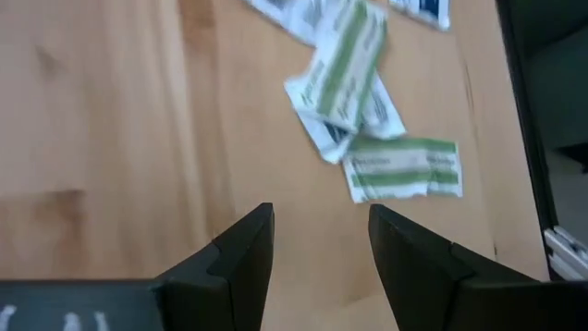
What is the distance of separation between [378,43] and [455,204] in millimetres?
108

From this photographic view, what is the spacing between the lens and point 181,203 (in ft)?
0.408

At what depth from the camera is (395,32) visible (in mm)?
180

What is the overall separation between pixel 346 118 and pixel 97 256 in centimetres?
12.5

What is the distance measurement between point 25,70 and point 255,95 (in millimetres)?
86

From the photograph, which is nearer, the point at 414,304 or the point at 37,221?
the point at 414,304

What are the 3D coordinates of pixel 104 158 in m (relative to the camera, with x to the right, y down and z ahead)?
(-0.073, -0.003, 0.116)

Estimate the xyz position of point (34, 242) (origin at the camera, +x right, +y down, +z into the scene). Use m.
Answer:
(-0.091, 0.027, 0.105)

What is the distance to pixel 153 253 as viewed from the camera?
11.9 centimetres

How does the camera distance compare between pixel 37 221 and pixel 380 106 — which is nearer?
pixel 37 221

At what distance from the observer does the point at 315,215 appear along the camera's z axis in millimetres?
147

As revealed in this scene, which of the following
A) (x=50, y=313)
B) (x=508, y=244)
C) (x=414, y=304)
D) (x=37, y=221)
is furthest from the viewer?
(x=508, y=244)

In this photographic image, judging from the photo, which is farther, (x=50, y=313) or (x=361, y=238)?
(x=361, y=238)

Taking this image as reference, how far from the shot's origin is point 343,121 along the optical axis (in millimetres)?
156

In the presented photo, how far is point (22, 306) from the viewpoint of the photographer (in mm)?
34

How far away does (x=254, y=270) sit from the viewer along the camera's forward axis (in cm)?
7.5

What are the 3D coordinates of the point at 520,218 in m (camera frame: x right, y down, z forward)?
(0.160, 0.038, 0.207)

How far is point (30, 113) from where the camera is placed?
10.8cm

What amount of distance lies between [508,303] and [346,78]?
133 mm

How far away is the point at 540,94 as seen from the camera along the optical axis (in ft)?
0.749

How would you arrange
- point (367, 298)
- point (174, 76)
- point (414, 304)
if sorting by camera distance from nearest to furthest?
1. point (414, 304)
2. point (174, 76)
3. point (367, 298)

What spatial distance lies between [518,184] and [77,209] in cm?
26.1

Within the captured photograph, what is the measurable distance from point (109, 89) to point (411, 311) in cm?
13.1
